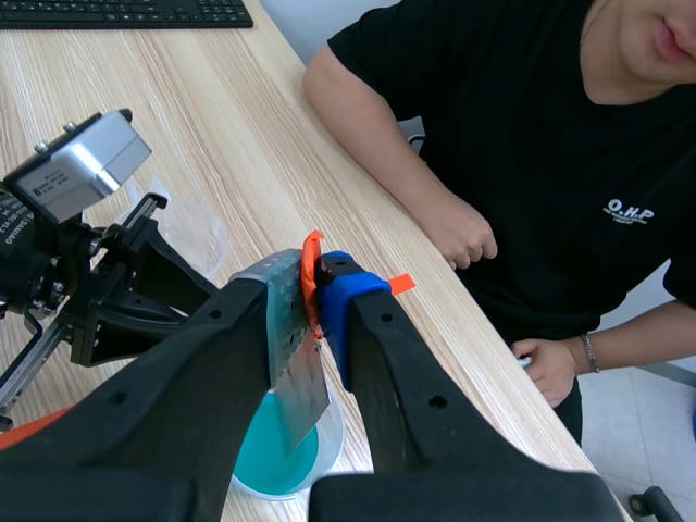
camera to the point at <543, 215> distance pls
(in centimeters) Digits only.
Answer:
56.4
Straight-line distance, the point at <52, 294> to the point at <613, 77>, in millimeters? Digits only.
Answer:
539
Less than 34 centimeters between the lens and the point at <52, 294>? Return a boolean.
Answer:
True
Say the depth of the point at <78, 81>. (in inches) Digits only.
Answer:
20.8
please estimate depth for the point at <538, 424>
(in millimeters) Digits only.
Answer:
471
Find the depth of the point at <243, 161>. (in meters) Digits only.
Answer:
0.539
